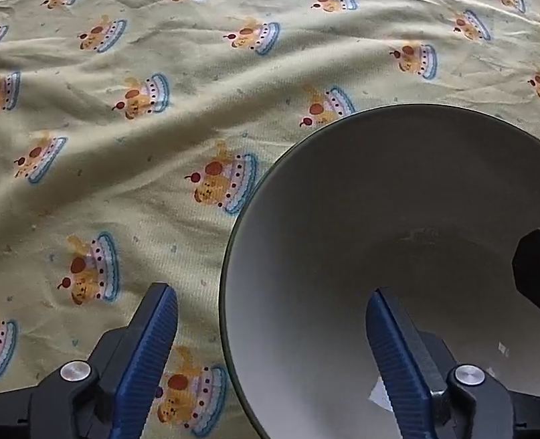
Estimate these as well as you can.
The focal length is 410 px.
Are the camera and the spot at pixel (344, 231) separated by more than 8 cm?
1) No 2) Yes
2)
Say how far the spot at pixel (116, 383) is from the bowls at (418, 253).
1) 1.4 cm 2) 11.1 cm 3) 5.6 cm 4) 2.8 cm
2)
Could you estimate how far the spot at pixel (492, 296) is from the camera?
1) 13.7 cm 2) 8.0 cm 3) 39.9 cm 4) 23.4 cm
1)
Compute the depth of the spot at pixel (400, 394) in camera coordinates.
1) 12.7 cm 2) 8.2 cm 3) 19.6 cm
2)
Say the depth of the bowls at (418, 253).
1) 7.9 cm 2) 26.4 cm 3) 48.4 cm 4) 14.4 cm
4)
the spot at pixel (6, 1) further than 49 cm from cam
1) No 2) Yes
1)
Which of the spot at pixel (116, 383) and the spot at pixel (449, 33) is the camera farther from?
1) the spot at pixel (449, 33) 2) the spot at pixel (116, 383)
1)
